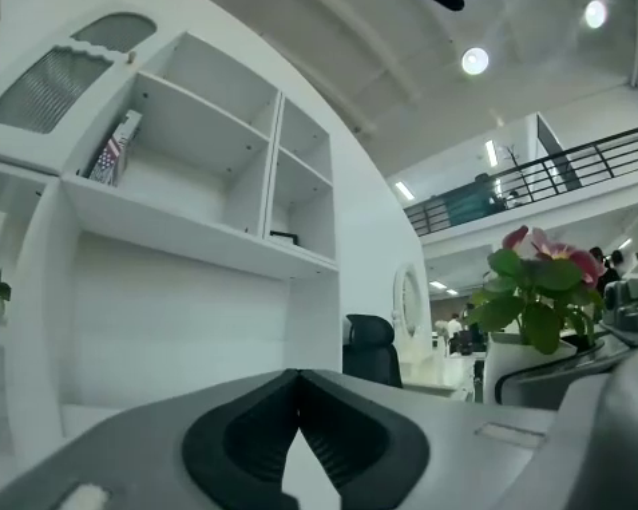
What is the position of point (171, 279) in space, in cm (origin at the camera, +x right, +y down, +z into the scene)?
(-42.1, 6.3, 48.8)

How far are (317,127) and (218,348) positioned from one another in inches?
36.57

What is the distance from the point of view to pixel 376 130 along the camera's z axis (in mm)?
4398

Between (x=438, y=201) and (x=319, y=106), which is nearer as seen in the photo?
(x=319, y=106)

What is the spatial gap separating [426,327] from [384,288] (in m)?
0.896

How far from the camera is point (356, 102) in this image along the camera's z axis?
13.066ft

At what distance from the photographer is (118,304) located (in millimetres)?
367

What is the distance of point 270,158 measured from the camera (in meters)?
0.526

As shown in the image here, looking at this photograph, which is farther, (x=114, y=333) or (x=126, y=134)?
(x=114, y=333)

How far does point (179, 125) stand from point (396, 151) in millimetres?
5054

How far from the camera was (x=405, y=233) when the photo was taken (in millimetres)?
1977

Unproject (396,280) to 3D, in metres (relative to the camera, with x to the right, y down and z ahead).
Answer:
(0.595, 0.187, 1.510)

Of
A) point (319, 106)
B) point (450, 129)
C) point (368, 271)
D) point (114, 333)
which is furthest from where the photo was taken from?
point (450, 129)

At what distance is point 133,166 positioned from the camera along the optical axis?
17.02 inches

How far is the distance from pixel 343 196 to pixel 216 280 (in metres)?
0.910

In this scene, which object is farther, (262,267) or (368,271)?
(368,271)

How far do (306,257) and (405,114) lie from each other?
4939mm

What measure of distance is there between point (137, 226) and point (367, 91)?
16.480 feet

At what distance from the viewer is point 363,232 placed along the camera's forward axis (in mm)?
1288

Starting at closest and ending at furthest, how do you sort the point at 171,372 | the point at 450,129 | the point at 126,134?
the point at 126,134, the point at 171,372, the point at 450,129

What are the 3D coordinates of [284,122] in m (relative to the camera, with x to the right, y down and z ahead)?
(-0.132, -0.556, 0.764)

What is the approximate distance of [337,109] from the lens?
409.7 cm

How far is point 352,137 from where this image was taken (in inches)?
67.07
